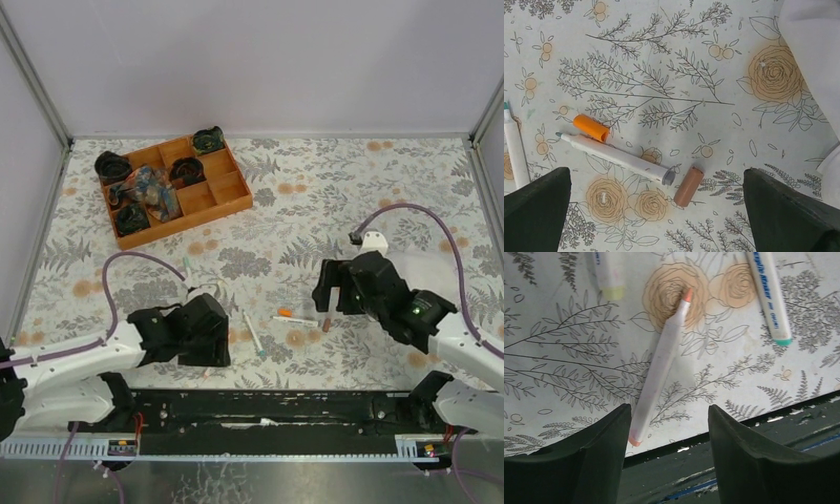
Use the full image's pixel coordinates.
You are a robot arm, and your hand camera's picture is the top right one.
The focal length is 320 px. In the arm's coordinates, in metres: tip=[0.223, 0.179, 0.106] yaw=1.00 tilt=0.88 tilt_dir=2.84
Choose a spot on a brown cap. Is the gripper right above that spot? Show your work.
Brown cap: at (687, 186)
Going straight down, the gripper lands at: (698, 153)
Gap right in the image ~ -0.007 m
Gap up in the image ~ -0.025 m
Image right, in the arm's axes = (cos(yaw), sin(yaw)) = (cos(1.00), sin(1.00)) = (0.540, 0.841)
Image up, in the arm's axes = (-sin(yaw), cos(yaw)) = (-0.841, 0.540)
Move = gap right * image right + gap up * image up = -0.007 * (0.540, 0.841) + (-0.025) * (-0.841, 0.540) = (0.017, -0.019) m
New position = tip + move = (0.223, 0.179) + (0.017, -0.019) = (0.240, 0.160) m
Distance to move = sqrt(0.017**2 + (-0.019)**2) = 0.025 m
Lined up (within 0.02 m)? 0.025 >= 0.02, so no
